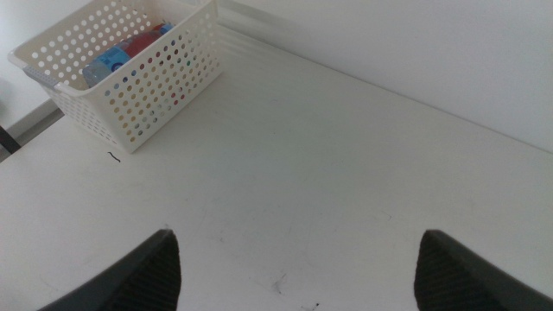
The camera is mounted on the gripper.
So how far away from us is the surface at <35, 126> in this picture? No need to be exact.

27in.

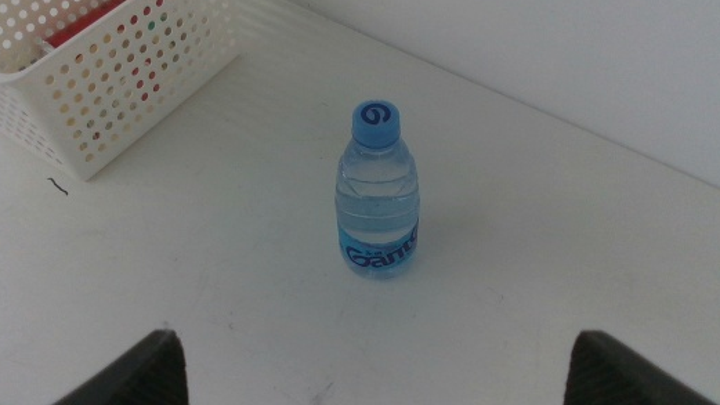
So how far away from us is the surface at <571, 180> in this picture? No need to be exact.

23in.

